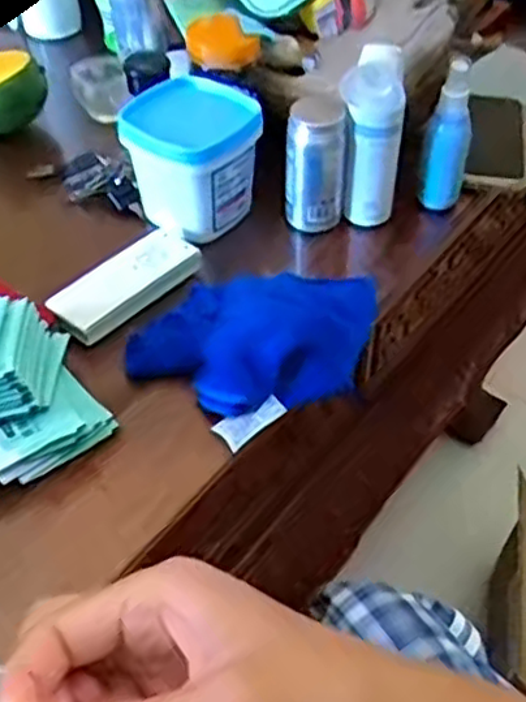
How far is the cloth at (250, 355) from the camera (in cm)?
58.7
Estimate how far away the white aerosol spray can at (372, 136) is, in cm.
63.9
